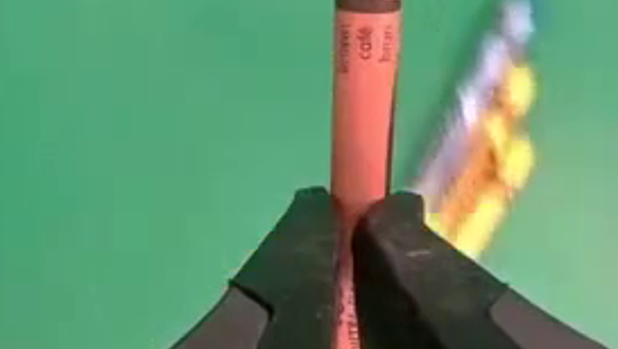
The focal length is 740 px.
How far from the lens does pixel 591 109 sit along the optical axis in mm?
207

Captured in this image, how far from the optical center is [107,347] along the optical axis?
246 millimetres

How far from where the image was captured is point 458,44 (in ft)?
0.673

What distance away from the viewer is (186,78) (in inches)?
8.51

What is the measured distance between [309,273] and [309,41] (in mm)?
139

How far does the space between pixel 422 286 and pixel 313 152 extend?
143 mm

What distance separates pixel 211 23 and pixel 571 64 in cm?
10.2

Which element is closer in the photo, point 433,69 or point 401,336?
point 401,336

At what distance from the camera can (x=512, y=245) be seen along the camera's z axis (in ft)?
0.725

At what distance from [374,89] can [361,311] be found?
2.9 cm

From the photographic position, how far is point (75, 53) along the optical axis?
0.714 ft

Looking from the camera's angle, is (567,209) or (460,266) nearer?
(460,266)

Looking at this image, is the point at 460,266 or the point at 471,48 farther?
the point at 471,48

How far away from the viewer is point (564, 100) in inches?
8.14

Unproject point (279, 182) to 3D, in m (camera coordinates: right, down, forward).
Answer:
(-0.009, 0.002, 0.223)

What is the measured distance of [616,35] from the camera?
0.200 metres

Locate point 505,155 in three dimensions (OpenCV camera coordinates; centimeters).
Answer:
(5.5, -0.6, 20.6)

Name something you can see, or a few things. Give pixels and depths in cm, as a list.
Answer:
- thin orange-red wax crayon [361, 46]: 9.5 cm
